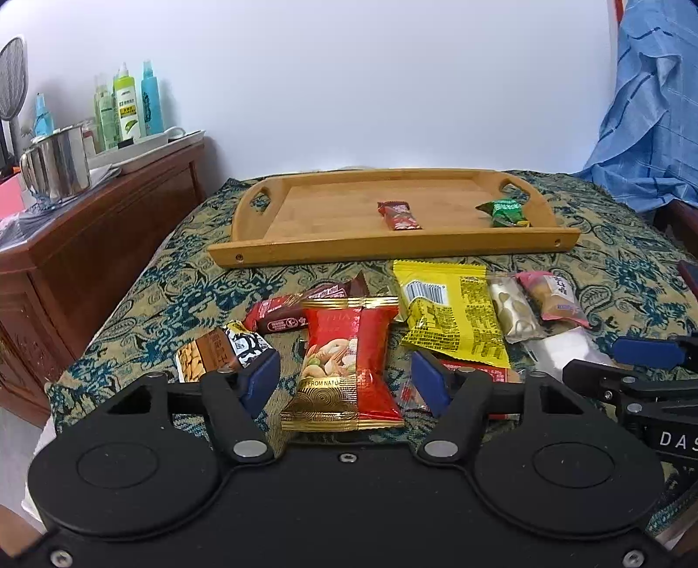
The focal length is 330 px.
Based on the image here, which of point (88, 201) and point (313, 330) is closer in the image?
point (313, 330)

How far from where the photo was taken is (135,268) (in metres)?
0.388

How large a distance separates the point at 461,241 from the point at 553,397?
223 millimetres

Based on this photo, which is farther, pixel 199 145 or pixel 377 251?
pixel 199 145

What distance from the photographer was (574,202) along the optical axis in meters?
0.438

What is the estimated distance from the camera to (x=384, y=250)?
29.1 centimetres

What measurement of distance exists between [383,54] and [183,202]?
0.496 metres

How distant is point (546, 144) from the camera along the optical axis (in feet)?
2.108

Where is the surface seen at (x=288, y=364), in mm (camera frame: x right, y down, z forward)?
(-39, 58, 205)

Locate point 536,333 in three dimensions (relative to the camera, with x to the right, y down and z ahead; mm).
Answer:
(129, 39, 194)

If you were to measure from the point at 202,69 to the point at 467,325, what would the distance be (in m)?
0.722

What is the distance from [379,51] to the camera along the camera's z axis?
55.5cm

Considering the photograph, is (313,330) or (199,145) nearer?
(313,330)

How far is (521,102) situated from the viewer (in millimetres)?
596

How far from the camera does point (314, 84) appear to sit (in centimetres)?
59.5

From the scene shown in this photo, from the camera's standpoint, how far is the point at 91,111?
0.504 m

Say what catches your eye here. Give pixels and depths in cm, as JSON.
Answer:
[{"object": "red bar", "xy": [399, 215], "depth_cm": 32.7}, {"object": "red-and-gold nut packet", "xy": [349, 362], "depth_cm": 16.0}, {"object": "wooden tray", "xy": [244, 258], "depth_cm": 29.5}, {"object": "green packet", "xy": [504, 212], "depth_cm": 30.2}]

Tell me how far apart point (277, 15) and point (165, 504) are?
753 mm
